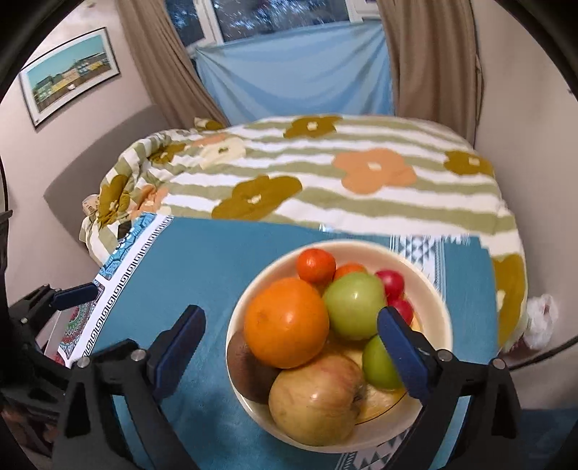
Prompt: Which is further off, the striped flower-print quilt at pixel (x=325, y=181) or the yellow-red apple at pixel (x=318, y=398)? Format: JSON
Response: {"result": "striped flower-print quilt"}

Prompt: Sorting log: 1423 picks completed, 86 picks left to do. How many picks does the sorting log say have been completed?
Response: The log says 1423 picks have been completed.

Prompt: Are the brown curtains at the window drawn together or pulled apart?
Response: Pulled apart

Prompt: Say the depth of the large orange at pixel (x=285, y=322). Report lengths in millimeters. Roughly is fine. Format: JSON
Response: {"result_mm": 121}

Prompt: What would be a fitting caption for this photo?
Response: A robot gripper reaches over a bowl of colourful produce in a bedroom.

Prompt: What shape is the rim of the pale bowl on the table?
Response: The rim of the bowl is round.

